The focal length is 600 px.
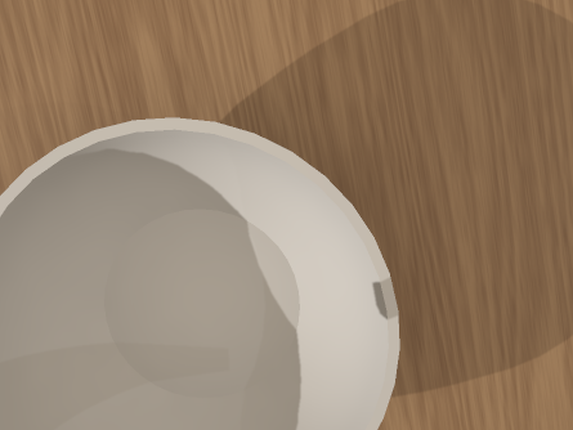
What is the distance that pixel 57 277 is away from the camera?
0.616ft

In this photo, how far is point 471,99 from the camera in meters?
0.190

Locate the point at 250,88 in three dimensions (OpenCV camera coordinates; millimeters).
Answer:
(-11, -40, 193)

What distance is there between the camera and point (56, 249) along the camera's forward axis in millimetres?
184

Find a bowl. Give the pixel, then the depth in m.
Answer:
(179, 326), 0.199 m

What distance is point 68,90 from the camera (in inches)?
7.67

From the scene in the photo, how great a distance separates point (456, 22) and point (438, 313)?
0.308 feet

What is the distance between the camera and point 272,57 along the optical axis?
0.627ft

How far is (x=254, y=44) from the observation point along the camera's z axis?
0.191 meters

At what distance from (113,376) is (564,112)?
169 mm

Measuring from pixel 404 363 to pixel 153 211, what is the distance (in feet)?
0.320

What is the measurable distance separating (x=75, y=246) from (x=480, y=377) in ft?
0.460

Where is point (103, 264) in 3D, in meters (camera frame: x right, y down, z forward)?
(-0.059, 0.016, 0.195)

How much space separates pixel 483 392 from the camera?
20.2 centimetres

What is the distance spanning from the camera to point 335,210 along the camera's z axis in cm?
16.4
